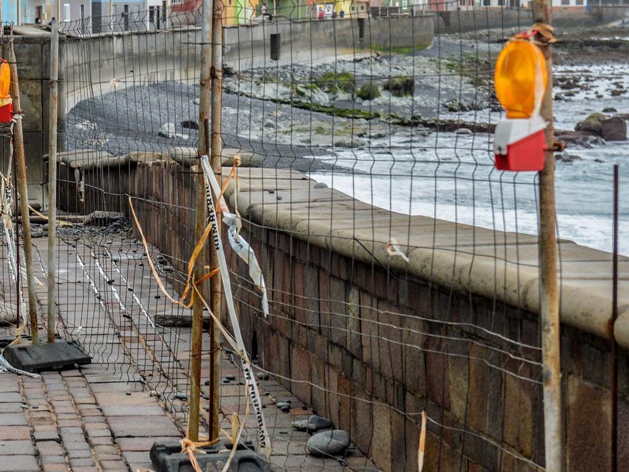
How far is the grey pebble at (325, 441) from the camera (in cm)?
639.5
